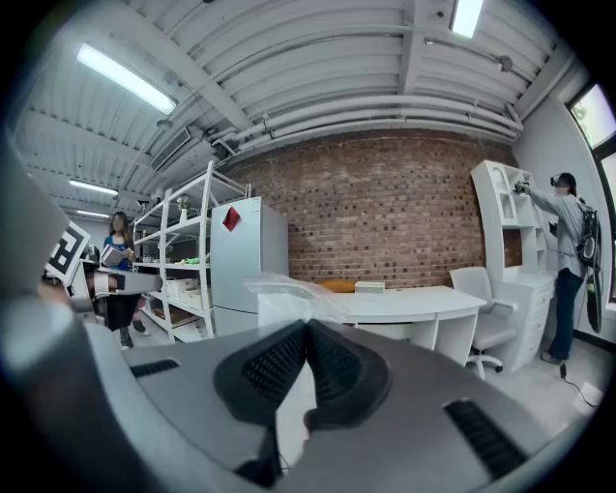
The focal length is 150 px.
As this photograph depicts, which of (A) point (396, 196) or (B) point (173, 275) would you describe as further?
(B) point (173, 275)

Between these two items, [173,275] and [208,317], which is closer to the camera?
[208,317]

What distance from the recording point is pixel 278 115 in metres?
1.46

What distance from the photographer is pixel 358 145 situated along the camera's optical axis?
147.4 centimetres

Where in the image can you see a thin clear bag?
(283, 295)

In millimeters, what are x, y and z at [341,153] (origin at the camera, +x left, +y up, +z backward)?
(-391, 1087, -1520)

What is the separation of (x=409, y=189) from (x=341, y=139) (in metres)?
0.99

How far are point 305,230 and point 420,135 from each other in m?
1.85

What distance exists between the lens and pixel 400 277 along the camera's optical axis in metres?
1.26

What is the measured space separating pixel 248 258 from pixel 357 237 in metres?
1.02

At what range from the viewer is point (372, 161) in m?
1.42

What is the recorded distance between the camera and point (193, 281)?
1522mm

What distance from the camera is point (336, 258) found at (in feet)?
4.76

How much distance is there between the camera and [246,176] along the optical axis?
1.88 meters

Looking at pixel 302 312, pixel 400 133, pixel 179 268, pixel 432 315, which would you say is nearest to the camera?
pixel 302 312

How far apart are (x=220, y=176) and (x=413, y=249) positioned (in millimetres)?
2086

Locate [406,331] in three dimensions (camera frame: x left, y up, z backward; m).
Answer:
(-0.916, -0.786, -1.095)

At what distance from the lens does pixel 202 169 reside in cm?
202.9
